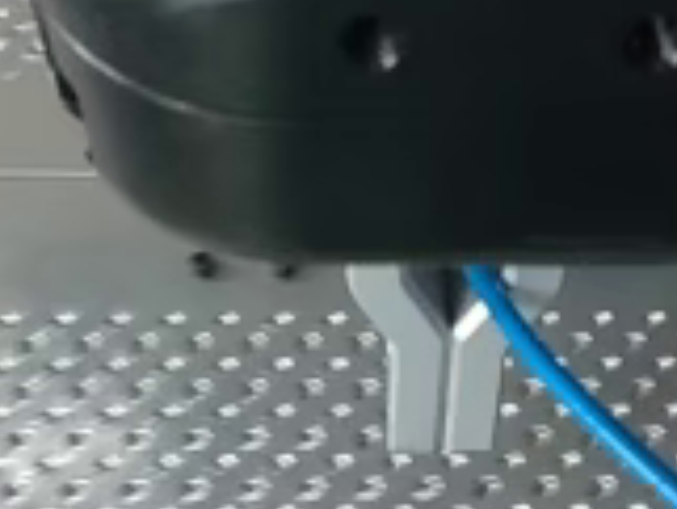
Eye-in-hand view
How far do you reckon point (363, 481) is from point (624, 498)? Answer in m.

0.089 m.

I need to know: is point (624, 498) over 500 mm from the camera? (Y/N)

N.

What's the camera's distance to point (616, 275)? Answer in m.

0.488 m.

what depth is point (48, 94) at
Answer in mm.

538 mm.

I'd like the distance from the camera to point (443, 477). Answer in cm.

43.4 cm.

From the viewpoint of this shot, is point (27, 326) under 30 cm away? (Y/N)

N.

